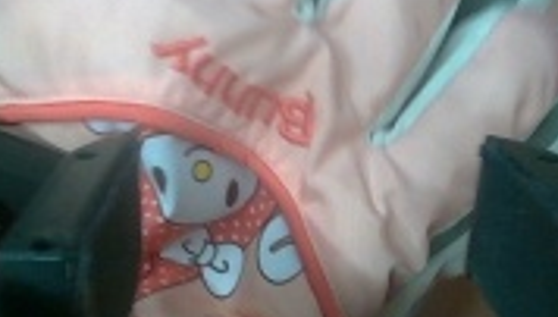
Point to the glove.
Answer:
(268, 83)

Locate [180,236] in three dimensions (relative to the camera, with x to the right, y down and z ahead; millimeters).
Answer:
(-18, 15, 125)

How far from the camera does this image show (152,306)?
11.2 centimetres

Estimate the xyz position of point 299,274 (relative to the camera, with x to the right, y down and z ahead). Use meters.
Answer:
(0.004, 0.022, 0.129)

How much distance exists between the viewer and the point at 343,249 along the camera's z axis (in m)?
0.13

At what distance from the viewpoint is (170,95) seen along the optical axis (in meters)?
0.12

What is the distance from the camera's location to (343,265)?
0.13 m

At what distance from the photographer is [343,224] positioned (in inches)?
5.15

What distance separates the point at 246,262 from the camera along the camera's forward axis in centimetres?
12.8

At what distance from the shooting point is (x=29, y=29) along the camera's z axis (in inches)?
4.92

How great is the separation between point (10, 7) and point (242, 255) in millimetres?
64

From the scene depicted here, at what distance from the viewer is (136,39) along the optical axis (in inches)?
4.83
